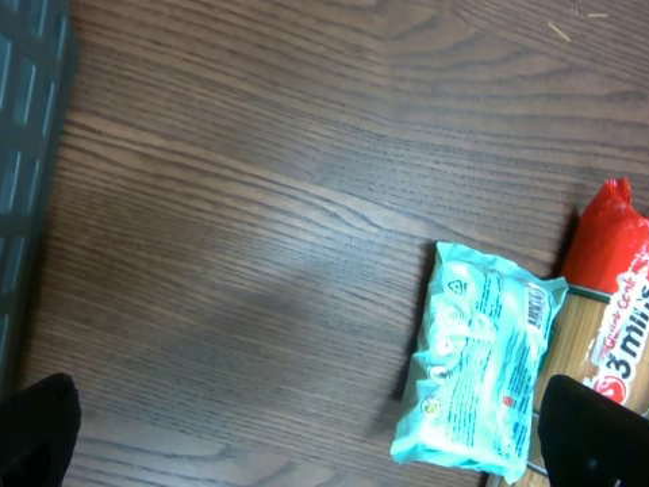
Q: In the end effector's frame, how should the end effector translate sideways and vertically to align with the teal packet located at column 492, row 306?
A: 0.109 meters right; 0.069 meters down
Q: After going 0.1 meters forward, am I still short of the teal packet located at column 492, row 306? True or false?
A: true
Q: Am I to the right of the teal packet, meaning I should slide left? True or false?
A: false
